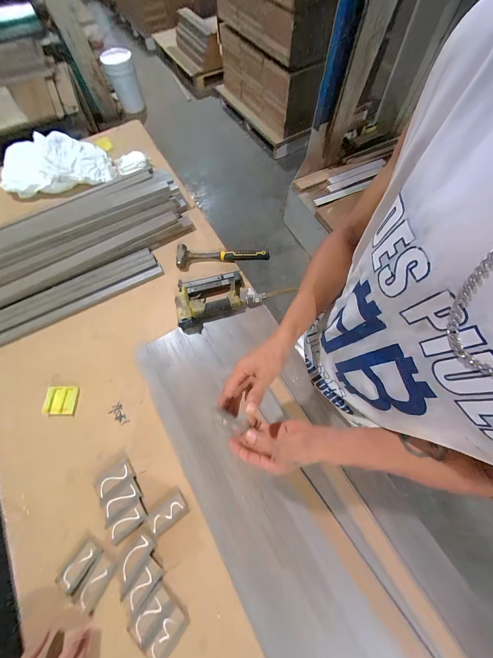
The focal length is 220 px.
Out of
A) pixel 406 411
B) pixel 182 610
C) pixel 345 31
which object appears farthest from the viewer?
pixel 345 31

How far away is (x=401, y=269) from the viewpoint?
216 millimetres

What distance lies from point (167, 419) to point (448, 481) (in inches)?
20.17

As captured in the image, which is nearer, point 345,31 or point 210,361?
point 210,361

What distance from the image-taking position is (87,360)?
0.610 meters

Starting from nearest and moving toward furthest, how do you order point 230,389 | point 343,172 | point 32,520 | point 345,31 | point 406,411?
point 406,411 < point 230,389 < point 32,520 < point 345,31 < point 343,172

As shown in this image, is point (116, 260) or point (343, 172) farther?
point (343, 172)

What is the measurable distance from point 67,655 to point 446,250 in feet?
2.624

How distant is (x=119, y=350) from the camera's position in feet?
2.048

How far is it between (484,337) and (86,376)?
749mm

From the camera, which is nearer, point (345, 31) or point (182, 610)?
point (182, 610)

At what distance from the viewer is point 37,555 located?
44.3 centimetres

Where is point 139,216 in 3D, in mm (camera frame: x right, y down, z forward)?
(-337, -355, 701)

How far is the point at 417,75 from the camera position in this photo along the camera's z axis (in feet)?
5.115

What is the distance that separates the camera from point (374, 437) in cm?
34.6

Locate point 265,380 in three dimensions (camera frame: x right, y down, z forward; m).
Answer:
(0.030, 0.081, 0.352)

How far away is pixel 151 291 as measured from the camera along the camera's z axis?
663 mm

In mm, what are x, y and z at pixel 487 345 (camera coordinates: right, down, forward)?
(185, 13, 171)

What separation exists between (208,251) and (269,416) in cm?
53.7

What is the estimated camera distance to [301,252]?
1.975 meters

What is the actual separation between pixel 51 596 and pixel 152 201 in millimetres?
959

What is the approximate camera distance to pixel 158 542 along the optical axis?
1.461 ft

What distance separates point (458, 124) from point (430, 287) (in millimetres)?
124
